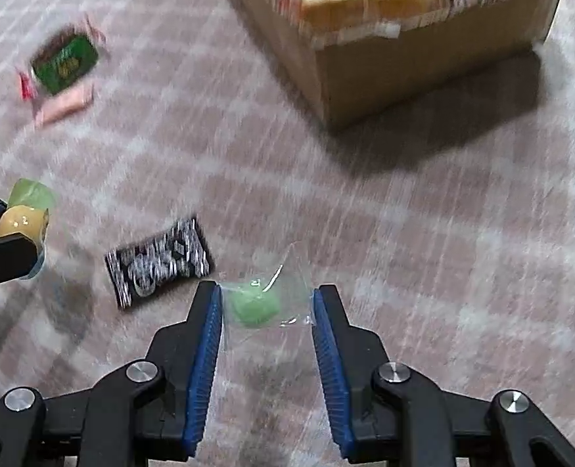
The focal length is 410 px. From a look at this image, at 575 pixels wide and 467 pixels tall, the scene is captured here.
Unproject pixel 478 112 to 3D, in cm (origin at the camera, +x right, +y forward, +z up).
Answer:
(10.5, 19.6, 6.3)

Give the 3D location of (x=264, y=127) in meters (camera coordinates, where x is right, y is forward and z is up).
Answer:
(-0.012, 0.210, 0.056)

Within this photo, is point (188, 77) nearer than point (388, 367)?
No

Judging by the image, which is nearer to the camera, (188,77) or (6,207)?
(6,207)

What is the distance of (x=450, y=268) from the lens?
0.169 m

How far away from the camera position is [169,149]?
0.213m

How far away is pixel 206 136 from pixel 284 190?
0.056m

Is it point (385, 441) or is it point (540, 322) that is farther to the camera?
point (540, 322)

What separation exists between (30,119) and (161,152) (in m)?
0.122

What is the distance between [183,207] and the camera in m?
0.198

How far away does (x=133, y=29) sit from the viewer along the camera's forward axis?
0.258m

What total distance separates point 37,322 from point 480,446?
20.7cm

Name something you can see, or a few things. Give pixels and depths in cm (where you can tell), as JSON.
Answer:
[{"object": "black-and-white candy packet", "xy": [160, 261], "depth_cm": 18.2}, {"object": "clear wrapper", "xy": [257, 307]}, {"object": "pink wrapped candy", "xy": [66, 103], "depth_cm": 23.6}, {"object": "pink checked tablecloth", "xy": [488, 238], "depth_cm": 17.2}, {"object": "green label", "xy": [63, 62], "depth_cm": 23.3}]

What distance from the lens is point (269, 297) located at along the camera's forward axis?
0.133 m

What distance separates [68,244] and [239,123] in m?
0.116

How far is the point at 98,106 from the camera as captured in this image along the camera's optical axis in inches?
9.24

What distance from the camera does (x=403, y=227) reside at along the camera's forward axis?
0.180 m

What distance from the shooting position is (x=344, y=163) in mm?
196
